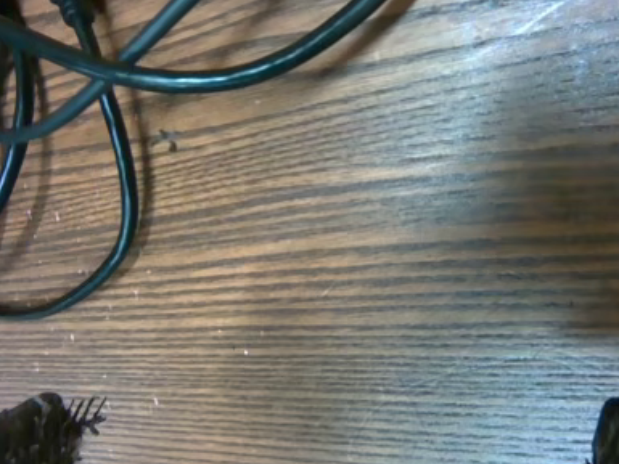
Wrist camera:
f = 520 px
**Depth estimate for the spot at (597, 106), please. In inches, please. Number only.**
4.2

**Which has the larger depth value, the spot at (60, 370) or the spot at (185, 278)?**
spot at (60, 370)

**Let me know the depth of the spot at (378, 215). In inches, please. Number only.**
5.2

